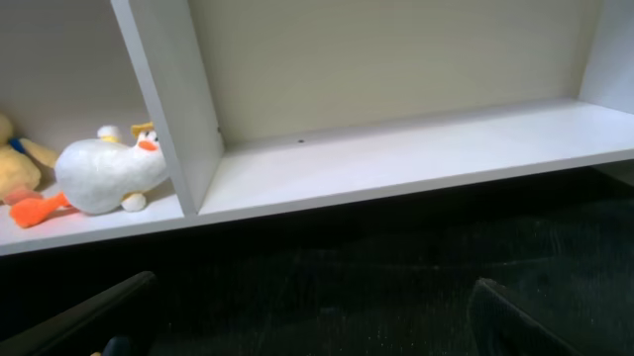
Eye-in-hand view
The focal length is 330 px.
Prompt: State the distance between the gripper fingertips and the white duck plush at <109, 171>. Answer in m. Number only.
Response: 0.278

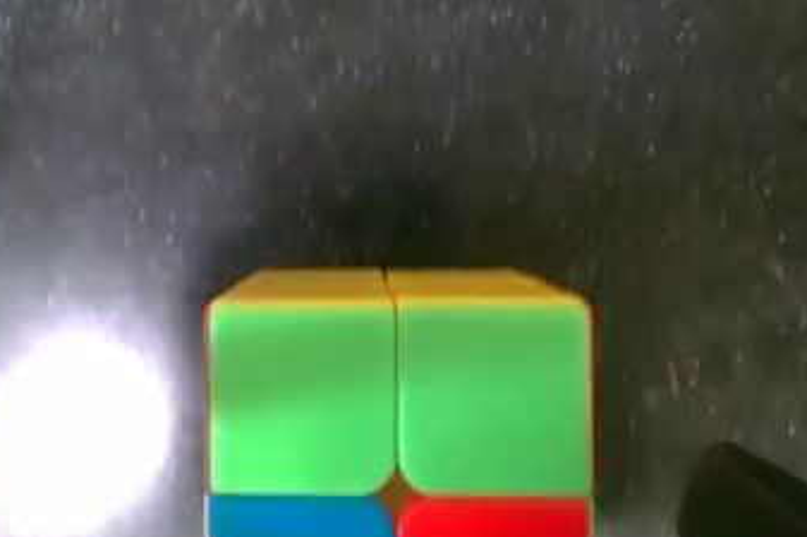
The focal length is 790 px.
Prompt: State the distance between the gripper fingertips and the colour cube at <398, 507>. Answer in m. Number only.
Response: 0.013

